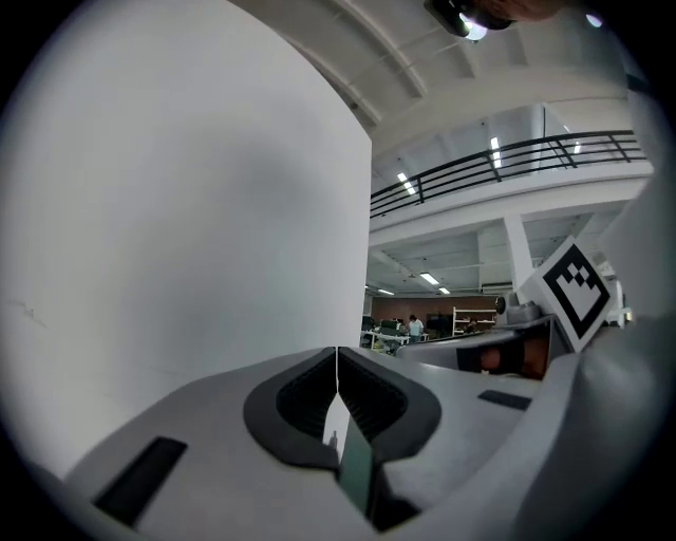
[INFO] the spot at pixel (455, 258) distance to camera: 122 inches
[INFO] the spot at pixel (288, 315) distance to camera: 13 inches
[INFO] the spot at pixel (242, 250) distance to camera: 11 inches
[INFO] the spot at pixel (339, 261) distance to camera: 18 inches
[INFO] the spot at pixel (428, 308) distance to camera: 207 inches
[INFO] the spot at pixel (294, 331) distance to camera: 14 inches
